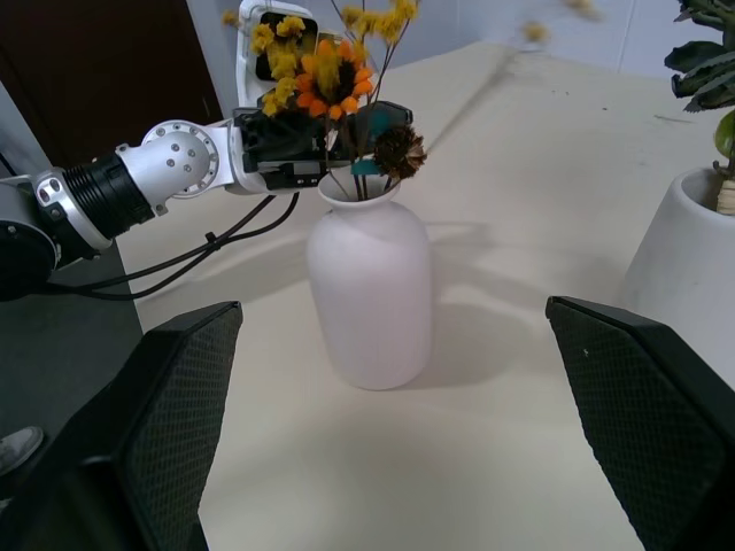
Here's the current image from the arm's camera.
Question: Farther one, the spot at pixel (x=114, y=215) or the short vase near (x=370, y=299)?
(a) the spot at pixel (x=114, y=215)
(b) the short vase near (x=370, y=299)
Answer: a

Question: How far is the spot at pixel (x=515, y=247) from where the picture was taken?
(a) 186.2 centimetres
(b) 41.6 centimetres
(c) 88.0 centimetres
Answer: b

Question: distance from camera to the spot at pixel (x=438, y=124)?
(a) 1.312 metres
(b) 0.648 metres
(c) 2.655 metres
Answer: b

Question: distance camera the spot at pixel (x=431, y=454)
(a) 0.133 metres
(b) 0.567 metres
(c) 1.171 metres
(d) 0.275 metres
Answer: d

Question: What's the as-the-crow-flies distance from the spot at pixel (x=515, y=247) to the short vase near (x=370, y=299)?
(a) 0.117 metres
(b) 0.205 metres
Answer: b

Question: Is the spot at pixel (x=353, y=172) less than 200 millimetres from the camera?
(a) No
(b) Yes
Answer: a

